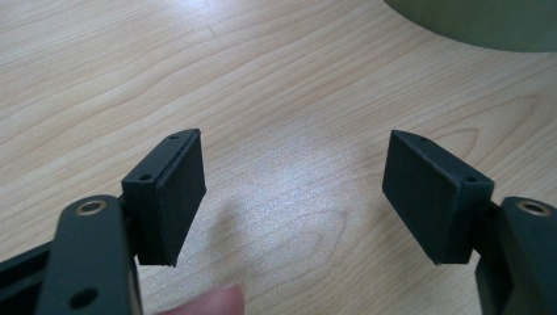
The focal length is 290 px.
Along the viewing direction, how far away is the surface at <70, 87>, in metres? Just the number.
0.161
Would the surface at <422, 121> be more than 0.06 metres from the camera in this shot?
yep
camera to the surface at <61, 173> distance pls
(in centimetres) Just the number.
13.4
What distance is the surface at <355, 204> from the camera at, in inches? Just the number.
4.7
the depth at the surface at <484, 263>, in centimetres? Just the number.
6.9
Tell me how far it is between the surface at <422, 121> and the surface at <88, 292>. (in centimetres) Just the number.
14.2
